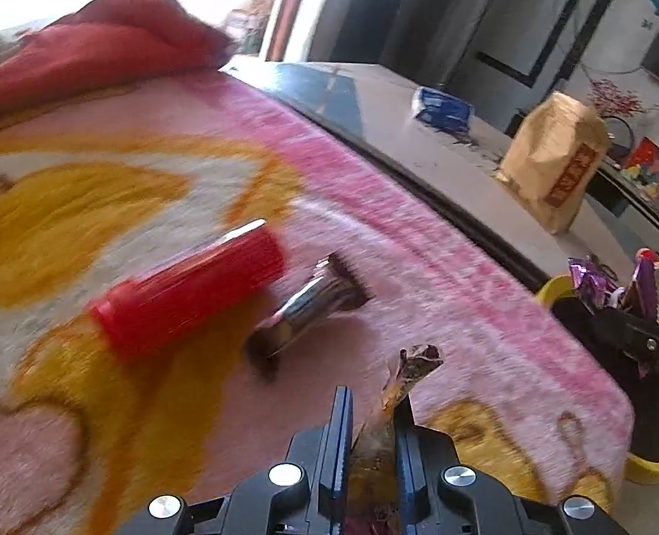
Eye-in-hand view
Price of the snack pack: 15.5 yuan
<question>What's farther from the viewpoint: the red tube near (x=185, y=294) or the point near (x=312, y=306)?</question>
<answer>the point near (x=312, y=306)</answer>
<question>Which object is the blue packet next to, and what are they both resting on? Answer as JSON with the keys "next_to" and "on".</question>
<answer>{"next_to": "brown paper bag", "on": "light-coloured flat surface"}</answer>
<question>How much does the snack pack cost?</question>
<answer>The snack pack costs 15.5 yuan.</answer>
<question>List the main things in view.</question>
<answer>red cylinder, wrapped snacks, patterned blanket, paper bag, blue packet, yellow-rimmed bin, red cloth, gripper</answer>
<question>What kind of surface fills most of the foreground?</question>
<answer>It is a soft, fuzzy blanket or bed cover with a pink, yellow and white pattern.</answer>
